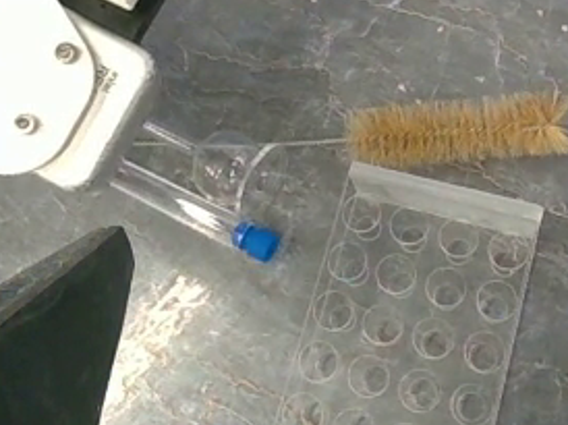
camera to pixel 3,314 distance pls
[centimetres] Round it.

About 11 centimetres.

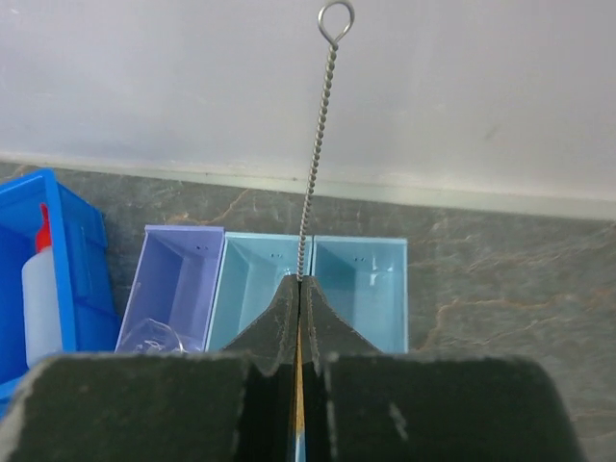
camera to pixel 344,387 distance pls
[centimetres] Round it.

About 3 centimetres.

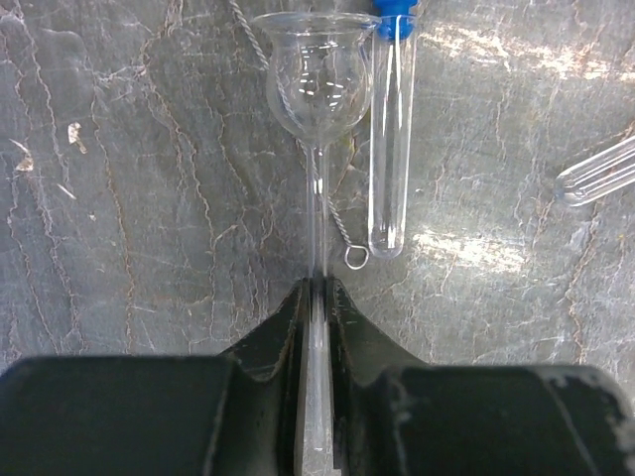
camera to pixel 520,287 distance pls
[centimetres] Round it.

About 14 centimetres.

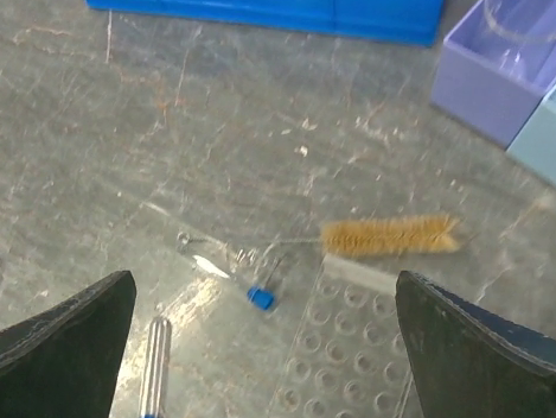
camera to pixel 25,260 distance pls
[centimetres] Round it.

About 37 centimetres.

